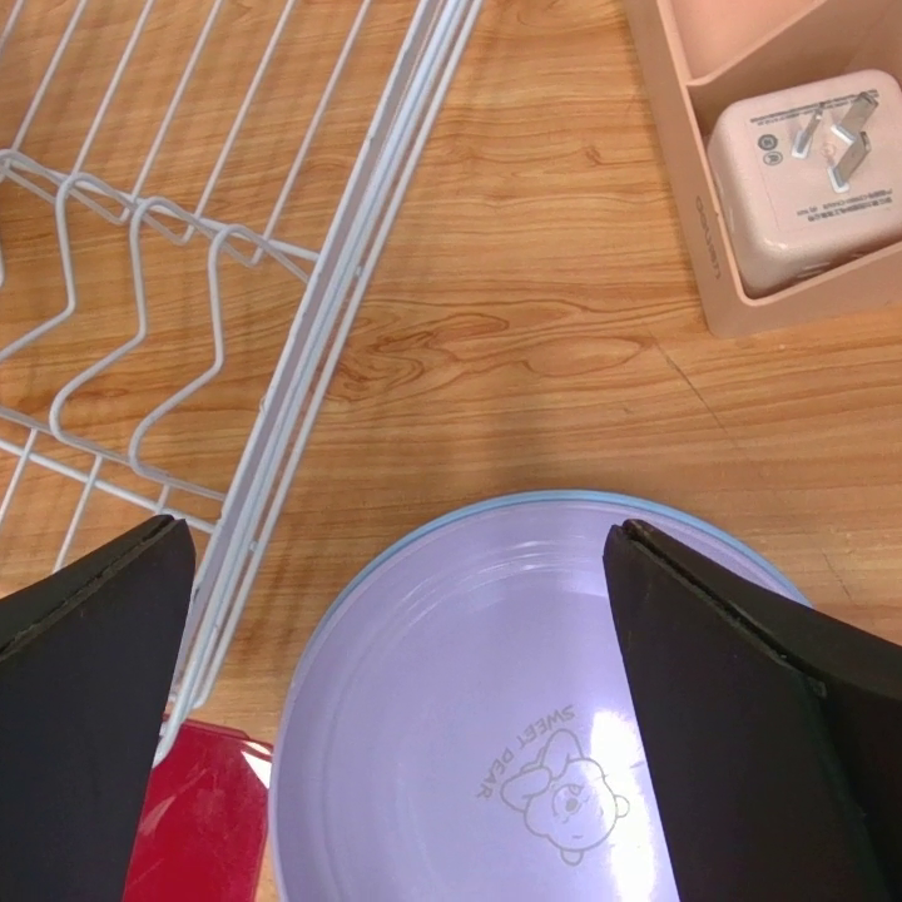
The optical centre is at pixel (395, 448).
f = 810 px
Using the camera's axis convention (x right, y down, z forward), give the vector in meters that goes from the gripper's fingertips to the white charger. 0.132, -0.111, 0.101
